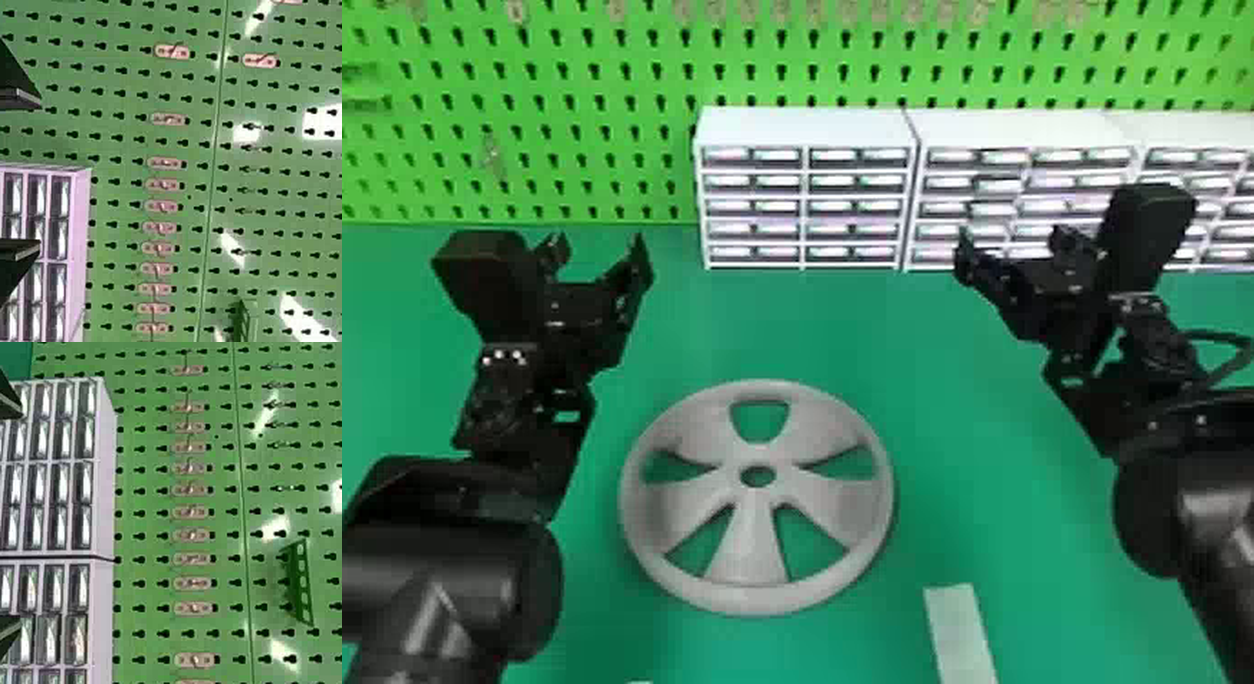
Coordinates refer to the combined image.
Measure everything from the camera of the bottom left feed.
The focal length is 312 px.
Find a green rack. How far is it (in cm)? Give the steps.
Pixel: (301, 582)
Edge pixels: (294, 542), (300, 621)
Span in pixels = √((300 − 294)² + (621 − 542)²) = 79 px
Real span ≈ 15.4 cm
Distance from the camera = focal length × real span ÷ span in pixels = 312 × 15.4 ÷ 79 = 60.8 cm
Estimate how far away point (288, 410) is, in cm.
70.8
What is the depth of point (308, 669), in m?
0.601
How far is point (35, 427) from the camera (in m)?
0.564
